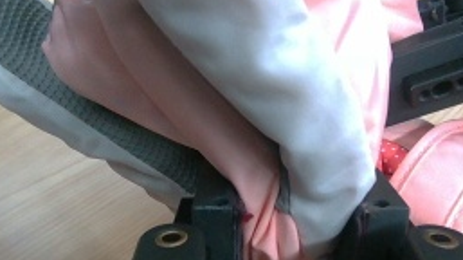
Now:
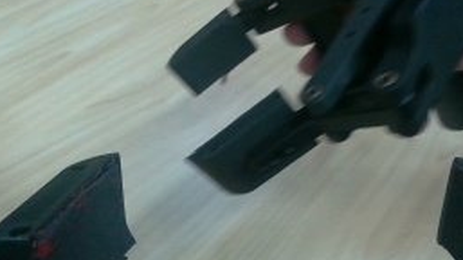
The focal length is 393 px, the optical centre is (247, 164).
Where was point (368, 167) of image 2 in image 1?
hidden
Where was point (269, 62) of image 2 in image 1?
hidden
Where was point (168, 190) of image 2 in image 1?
hidden
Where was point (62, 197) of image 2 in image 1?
on the gripper
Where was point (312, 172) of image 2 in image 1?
hidden
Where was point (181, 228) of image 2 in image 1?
out of view
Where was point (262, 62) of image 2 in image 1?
hidden
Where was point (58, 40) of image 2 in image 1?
hidden
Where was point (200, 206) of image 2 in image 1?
out of view
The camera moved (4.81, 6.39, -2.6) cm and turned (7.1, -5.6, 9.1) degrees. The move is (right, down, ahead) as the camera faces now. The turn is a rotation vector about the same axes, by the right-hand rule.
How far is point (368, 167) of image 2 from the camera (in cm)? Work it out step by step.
Match in image 1: hidden, so can't triangulate
Depth by eye ≈ 30.5 cm
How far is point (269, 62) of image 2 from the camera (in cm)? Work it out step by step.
Match in image 1: hidden, so can't triangulate
Depth by eye ≈ 35.1 cm
